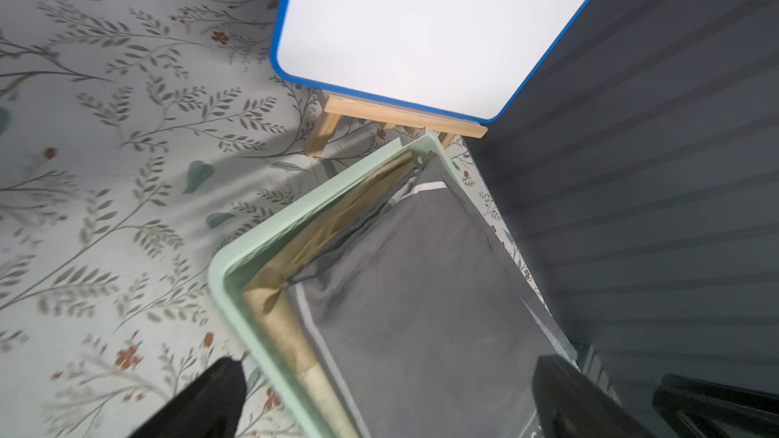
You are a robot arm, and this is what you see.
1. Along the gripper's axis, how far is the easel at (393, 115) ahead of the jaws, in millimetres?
239 millimetres.
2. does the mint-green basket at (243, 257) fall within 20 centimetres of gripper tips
Yes.
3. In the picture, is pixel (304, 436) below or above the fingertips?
Below.
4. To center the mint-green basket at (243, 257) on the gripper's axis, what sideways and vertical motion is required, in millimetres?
89 millimetres to the left and 32 millimetres down.
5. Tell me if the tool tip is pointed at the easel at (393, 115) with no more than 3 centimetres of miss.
Yes.
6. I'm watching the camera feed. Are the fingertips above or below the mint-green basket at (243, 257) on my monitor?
Below.
